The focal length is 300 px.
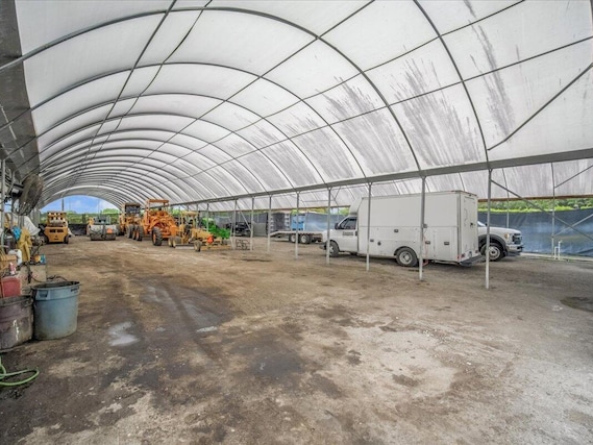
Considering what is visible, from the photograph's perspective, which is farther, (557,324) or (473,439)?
(557,324)

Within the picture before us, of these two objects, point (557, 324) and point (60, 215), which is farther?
point (60, 215)

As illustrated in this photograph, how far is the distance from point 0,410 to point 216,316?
3.00 meters

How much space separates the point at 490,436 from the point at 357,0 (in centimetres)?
688

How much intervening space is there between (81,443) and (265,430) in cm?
136

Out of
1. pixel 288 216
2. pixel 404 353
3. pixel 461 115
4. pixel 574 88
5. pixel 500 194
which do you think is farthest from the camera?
pixel 288 216

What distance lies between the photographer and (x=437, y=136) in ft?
28.4

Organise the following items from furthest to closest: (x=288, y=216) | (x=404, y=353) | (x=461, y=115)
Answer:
(x=288, y=216), (x=461, y=115), (x=404, y=353)

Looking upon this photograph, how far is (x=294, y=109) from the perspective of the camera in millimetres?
10086

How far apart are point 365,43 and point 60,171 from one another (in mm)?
21766

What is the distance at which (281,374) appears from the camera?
3.29 metres

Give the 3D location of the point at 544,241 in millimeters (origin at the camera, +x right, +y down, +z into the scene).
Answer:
(13441, 1012, 16605)

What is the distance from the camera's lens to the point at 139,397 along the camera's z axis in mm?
2784

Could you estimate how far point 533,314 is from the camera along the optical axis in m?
5.82

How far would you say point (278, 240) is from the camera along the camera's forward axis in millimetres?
27747

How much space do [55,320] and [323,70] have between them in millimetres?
7838

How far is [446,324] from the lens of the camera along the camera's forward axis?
512 centimetres

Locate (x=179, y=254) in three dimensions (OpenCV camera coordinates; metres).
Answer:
(-5.69, 1.57, 14.40)

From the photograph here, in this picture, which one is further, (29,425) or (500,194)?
(500,194)

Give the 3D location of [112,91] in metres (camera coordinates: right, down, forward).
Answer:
(-5.12, -3.64, 8.15)

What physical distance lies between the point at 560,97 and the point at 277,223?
25728 mm

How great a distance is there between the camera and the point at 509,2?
17.2 feet

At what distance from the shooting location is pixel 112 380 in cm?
308
